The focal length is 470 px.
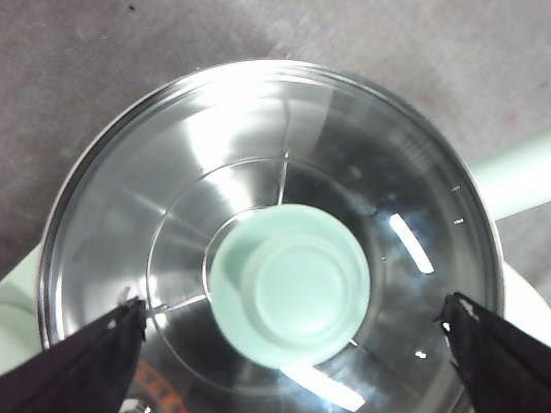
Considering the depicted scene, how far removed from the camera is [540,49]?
13.29 inches

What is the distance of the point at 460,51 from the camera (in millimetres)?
332

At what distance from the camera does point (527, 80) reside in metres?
0.334

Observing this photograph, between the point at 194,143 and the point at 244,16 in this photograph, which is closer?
the point at 194,143

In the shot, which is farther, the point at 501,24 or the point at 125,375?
the point at 501,24

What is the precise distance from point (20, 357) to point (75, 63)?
18.7 centimetres

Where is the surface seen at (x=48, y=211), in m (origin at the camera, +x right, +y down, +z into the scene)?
(-0.140, 0.003, 0.298)

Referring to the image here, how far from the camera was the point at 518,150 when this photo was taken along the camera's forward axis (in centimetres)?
20.9

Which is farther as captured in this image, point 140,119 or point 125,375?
point 140,119

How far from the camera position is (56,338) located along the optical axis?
15.7 centimetres

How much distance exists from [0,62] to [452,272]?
29.6cm

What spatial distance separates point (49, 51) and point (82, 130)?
5.6cm

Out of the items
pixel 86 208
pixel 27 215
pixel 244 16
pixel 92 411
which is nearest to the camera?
pixel 92 411

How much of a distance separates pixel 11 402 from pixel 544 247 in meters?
0.335

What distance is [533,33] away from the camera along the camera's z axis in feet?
1.111

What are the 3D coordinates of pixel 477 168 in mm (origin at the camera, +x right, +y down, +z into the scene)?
(92, -17, 210)

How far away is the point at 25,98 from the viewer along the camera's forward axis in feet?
0.995

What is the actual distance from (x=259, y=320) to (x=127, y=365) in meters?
0.033

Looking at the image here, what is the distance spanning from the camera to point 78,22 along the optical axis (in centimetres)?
31.1

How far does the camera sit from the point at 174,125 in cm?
16.9

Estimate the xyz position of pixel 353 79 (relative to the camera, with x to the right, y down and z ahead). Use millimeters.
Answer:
(29, -47, 173)

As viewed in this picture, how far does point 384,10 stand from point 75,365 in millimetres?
315

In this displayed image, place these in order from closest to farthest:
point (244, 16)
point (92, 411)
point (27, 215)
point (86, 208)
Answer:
1. point (92, 411)
2. point (86, 208)
3. point (27, 215)
4. point (244, 16)
